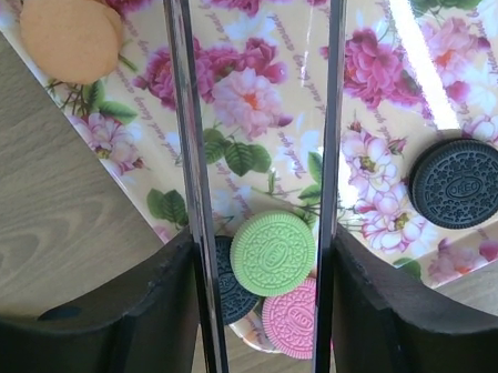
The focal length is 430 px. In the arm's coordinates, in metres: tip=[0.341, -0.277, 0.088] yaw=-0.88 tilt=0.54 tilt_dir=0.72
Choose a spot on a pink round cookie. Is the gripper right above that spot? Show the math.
Pink round cookie: pixel (295, 319)
Going straight down, the gripper lands at: (268, 166)
Offset right in the picture ≈ 0.014 m
Offset up in the picture ≈ -0.083 m
Picture right, in the arm's axes = (cos(yaw), sin(yaw)) = (cos(-0.88), sin(-0.88)) = (0.637, -0.771)
Picture up, in the arm's axes = (-sin(yaw), cos(yaw)) = (0.771, 0.637)
Move = offset right · picture right + offset up · picture up = 0.014 · (0.637, -0.771) + (-0.083) · (0.771, 0.637) = (-0.055, -0.064) m
New position = tip + move = (0.341, -0.277) + (-0.055, -0.064) = (0.286, -0.341) m
Length of the move = √((-0.055)² + (-0.064)²) = 0.084 m
Lined up (within 0.02 m)? 0.084 ≥ 0.02, so no
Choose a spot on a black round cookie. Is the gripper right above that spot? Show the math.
Black round cookie: pixel (233, 293)
Going straight down, the gripper lands at: (268, 166)
Offset right in the picture ≈ -0.018 m
Offset up in the picture ≈ -0.061 m
Picture right, in the arm's axes = (cos(yaw), sin(yaw)) = (cos(-0.88), sin(-0.88)) = (0.637, -0.771)
Picture up, in the arm's axes = (-sin(yaw), cos(yaw)) = (0.771, 0.637)
Move = offset right · picture right + offset up · picture up = -0.018 · (0.637, -0.771) + (-0.061) · (0.771, 0.637) = (-0.058, -0.025) m
New position = tip + move = (0.341, -0.277) + (-0.058, -0.025) = (0.283, -0.302) m
Length of the move = √((-0.058)² + (-0.025)²) = 0.063 m
Lined up (within 0.02 m)? 0.063 ≥ 0.02, so no
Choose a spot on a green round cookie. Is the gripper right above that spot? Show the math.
Green round cookie: pixel (274, 254)
Going straight down, the gripper lands at: (268, 166)
Offset right in the picture ≈ 0.003 m
Offset up in the picture ≈ -0.042 m
Picture right, in the arm's axes = (cos(yaw), sin(yaw)) = (cos(-0.88), sin(-0.88)) = (0.637, -0.771)
Picture up, in the arm's axes = (-sin(yaw), cos(yaw)) = (0.771, 0.637)
Move = offset right · picture right + offset up · picture up = 0.003 · (0.637, -0.771) + (-0.042) · (0.771, 0.637) = (-0.030, -0.029) m
New position = tip + move = (0.341, -0.277) + (-0.030, -0.029) = (0.311, -0.306) m
Length of the move = √((-0.030)² + (-0.029)²) = 0.042 m
Lined up (within 0.02 m)? 0.042 ≥ 0.02, so no
